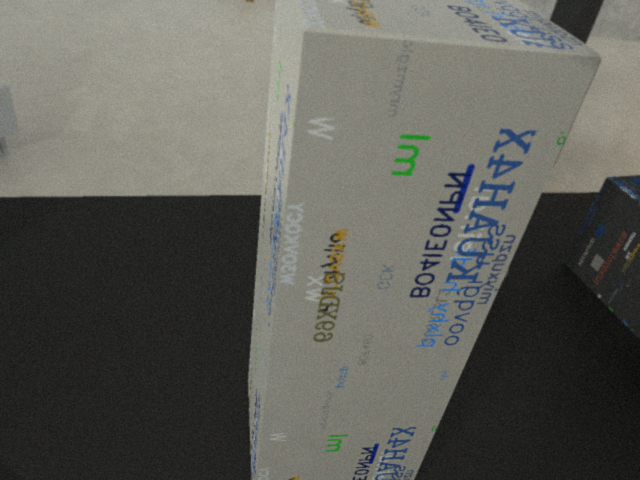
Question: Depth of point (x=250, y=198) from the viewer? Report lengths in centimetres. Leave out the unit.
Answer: 41.1

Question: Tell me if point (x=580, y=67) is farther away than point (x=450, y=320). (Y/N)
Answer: N.

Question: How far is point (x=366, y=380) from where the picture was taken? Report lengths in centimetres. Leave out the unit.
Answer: 17.8

